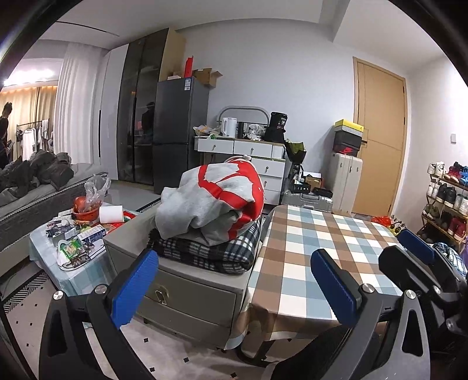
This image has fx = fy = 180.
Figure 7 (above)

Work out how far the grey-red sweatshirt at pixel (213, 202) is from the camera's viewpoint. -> 0.21 m
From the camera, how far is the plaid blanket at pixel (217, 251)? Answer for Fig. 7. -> 0.23 m
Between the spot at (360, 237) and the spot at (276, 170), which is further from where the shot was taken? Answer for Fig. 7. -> The spot at (276, 170)
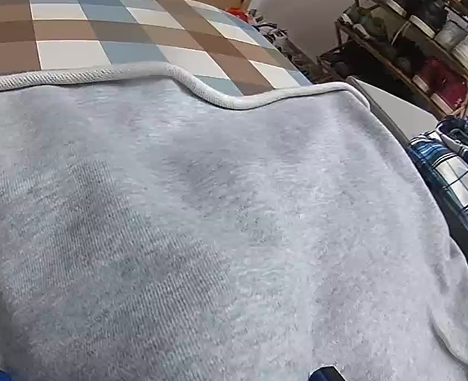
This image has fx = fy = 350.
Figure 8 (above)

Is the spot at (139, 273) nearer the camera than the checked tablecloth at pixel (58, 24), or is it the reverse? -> The spot at (139, 273)
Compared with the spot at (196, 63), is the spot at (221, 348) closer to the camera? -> Yes
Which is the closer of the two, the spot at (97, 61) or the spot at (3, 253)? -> The spot at (3, 253)
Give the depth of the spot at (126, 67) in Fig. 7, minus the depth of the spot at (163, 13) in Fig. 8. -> 1.03 m
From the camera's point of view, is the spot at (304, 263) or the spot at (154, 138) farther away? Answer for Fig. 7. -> The spot at (154, 138)
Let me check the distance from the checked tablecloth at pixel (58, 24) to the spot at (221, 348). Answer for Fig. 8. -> 0.31 m
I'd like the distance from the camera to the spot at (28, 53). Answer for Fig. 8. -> 0.22 m
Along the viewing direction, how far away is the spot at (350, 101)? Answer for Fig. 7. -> 1.49 m
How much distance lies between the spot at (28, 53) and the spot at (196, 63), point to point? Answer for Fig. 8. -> 0.15 m
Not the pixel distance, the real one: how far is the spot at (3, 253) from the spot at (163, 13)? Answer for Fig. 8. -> 0.37 m
